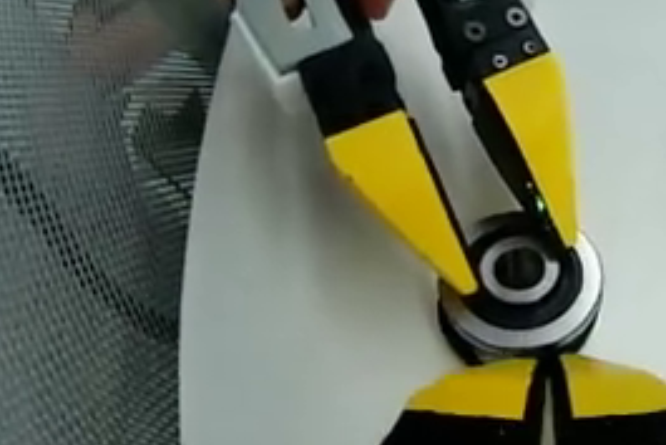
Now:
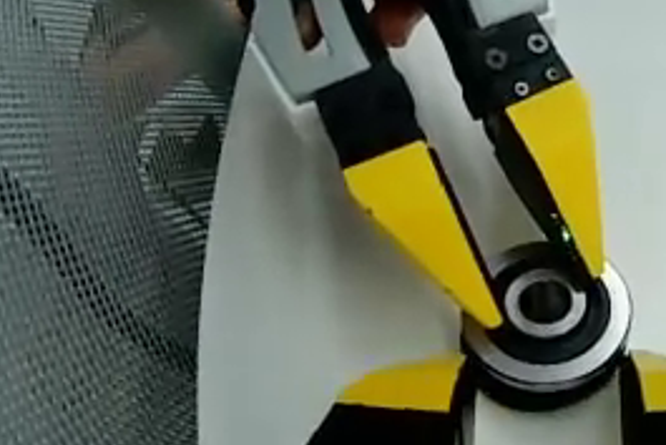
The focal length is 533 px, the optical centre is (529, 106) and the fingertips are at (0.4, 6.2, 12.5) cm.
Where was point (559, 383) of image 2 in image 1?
[530, 348]
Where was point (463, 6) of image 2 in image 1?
out of view
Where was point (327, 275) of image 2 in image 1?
[308, 242]
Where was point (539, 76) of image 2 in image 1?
[517, 49]
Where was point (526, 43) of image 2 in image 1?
[505, 17]
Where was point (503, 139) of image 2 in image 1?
[482, 110]
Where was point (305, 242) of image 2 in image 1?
[286, 209]
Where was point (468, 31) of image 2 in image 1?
[448, 4]
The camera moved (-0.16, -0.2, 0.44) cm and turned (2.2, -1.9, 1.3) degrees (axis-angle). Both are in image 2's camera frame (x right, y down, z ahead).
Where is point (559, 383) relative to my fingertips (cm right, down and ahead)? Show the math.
In image 1: (530, 348)
Lens distortion: too large to triangulate
Depth by eye ≈ 10.9 cm
Right of the camera ≈ 0.7 cm
Down from the camera ≈ 6.3 cm
Offset = (right, down, depth) − fingertips = (0.7, 6.3, 10.9) − (0.4, 6.2, 12.5) = (0.3, 0.1, -1.6) cm
Between the fingers? yes
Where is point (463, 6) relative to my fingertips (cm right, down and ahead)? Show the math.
In image 1: out of view, so can't triangulate
Depth by eye ≈ 13.4 cm
Right of the camera = (x − centre x) × depth ÷ focal length = (463 − 529) × 13.4 ÷ 533 = -1.7 cm
Down from the camera = (y − centre y) × depth ÷ focal length = (6 − 106) × 13.4 ÷ 533 = -2.5 cm
Offset = (right, down, depth) − fingertips = (-1.7, -2.5, 13.4) − (0.4, 6.2, 12.5) = (-2.1, -8.7, 0.9) cm
Between the fingers? no
